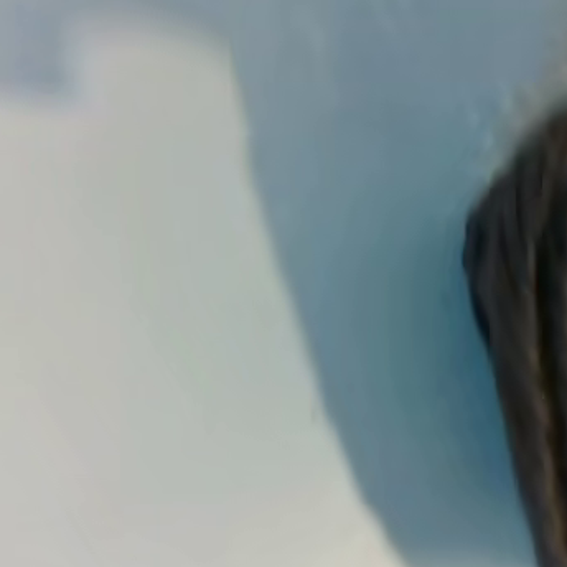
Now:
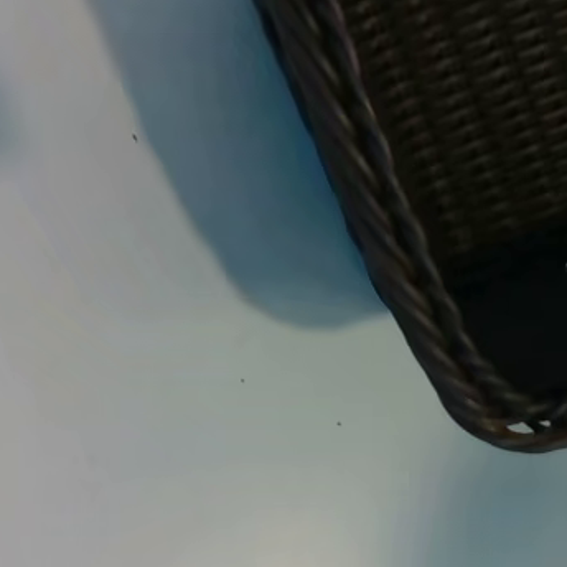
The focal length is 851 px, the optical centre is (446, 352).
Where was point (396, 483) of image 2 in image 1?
out of view
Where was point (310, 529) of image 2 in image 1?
out of view
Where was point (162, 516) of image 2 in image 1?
out of view
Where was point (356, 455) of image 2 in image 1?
out of view
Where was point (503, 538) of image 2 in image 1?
out of view
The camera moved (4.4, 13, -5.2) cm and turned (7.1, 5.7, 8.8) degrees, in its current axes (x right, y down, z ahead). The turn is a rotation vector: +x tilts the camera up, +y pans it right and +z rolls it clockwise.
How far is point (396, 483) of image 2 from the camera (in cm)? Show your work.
Same point in image 1: out of view, so can't triangulate
Depth ≈ 24.9 cm
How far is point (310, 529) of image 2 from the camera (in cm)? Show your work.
Same point in image 1: out of view, so can't triangulate
Depth ≈ 24.0 cm
